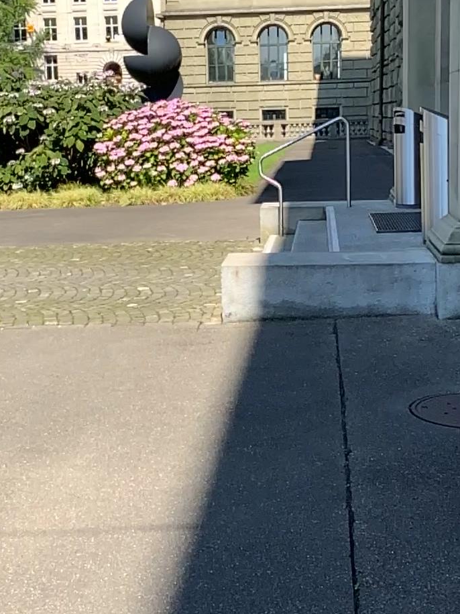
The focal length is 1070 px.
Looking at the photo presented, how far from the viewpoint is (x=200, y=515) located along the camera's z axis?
159 inches

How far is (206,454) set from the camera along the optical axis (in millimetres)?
4717

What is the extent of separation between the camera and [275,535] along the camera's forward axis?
3.81m

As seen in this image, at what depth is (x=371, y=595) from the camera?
3.31 meters
